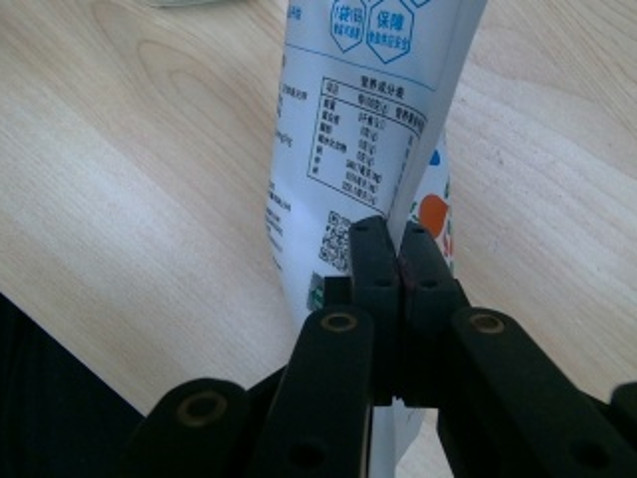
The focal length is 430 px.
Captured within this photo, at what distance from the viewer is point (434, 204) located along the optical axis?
0.501ft

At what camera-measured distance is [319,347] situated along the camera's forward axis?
0.067 metres

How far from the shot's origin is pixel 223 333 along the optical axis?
219 millimetres

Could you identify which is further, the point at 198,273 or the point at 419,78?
the point at 198,273

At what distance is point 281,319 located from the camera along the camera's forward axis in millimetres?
218

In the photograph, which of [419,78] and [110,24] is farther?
[110,24]

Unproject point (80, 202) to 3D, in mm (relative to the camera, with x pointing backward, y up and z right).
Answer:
(-223, 18, -117)

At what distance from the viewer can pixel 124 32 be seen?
0.721 feet

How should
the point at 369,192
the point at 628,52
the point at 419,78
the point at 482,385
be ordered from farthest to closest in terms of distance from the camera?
the point at 628,52 → the point at 369,192 → the point at 419,78 → the point at 482,385

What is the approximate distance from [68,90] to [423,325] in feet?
0.724

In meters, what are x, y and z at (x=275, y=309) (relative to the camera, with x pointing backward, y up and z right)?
(-0.218, -0.035, -0.021)

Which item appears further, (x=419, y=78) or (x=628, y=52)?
(x=628, y=52)

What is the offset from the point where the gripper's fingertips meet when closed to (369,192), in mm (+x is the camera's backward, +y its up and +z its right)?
(-12, 20, -2)

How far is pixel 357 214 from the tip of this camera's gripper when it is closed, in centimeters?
2.3

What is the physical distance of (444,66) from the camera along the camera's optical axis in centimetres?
9.0

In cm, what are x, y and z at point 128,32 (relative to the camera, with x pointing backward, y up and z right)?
(-22.0, 10.2, -9.3)

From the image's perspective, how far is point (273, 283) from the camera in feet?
0.713

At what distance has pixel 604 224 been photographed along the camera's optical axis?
20.8 cm

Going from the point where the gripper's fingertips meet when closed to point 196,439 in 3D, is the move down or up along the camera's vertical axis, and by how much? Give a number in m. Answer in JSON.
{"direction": "down", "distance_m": 0.018}

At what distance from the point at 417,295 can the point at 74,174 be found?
205 millimetres

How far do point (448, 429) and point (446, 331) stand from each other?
1.7 cm

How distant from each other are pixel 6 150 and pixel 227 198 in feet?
0.368

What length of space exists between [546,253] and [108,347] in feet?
0.736

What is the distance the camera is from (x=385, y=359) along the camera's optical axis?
0.268ft

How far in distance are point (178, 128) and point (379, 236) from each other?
0.152 m

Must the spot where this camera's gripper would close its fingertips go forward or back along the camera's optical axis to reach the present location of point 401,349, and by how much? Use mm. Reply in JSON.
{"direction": "back", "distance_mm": 28}

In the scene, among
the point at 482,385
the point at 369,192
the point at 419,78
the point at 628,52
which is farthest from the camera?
the point at 628,52
